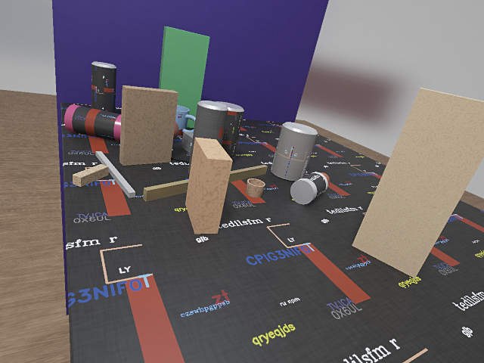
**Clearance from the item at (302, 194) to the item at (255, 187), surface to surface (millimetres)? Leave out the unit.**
49

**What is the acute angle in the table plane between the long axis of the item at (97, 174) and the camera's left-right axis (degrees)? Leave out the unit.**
73

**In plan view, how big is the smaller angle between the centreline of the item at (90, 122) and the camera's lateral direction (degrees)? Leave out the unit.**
1

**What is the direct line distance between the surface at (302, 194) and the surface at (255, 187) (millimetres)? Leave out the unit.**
87

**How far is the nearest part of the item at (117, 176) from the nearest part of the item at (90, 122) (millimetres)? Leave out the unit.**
69

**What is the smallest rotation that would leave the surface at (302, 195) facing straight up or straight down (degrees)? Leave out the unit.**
90

